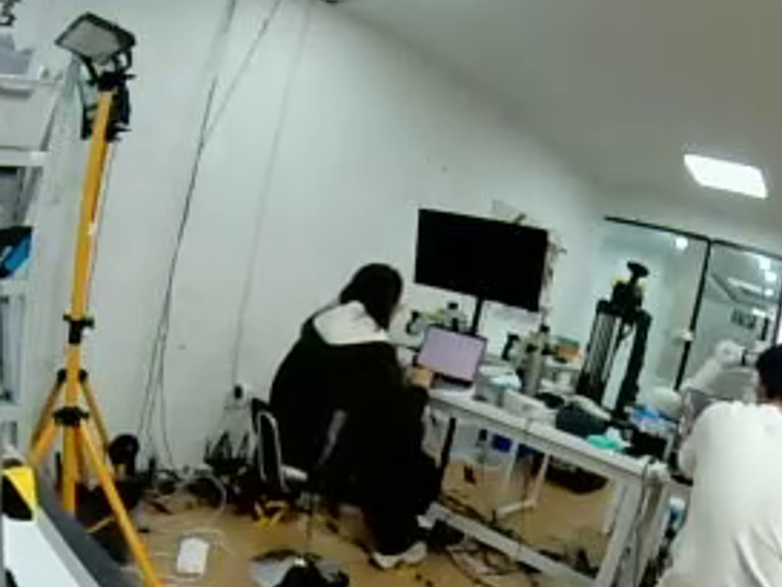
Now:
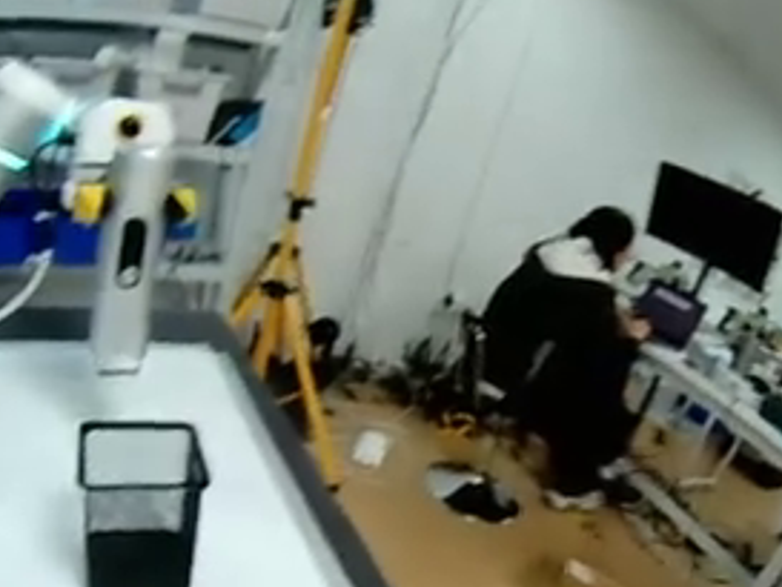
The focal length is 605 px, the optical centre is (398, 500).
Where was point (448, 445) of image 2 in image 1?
[265, 535]
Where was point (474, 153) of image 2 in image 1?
[238, 240]
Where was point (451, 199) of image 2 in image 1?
[222, 290]
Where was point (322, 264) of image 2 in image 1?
[109, 382]
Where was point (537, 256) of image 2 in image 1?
[313, 329]
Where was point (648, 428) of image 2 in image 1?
[456, 468]
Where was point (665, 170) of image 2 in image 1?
[424, 216]
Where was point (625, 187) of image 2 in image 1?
[388, 241]
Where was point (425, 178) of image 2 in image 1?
[195, 275]
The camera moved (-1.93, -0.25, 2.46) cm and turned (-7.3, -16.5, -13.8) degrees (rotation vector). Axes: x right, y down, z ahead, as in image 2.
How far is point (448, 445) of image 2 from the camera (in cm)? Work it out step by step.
In image 1: (265, 535)
Lens distortion: small
Corrected for the turn = (265, 535) rotated by (7.3, 16.5, 13.8) degrees = (445, 447)
Parallax in x = 445 - 448 = -3 px, too small to triangulate
Depth by eye ≈ 254.7 cm
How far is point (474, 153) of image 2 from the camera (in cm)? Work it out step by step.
In image 1: (238, 240)
Lens distortion: too large to triangulate
Depth by eye ≈ 253.7 cm
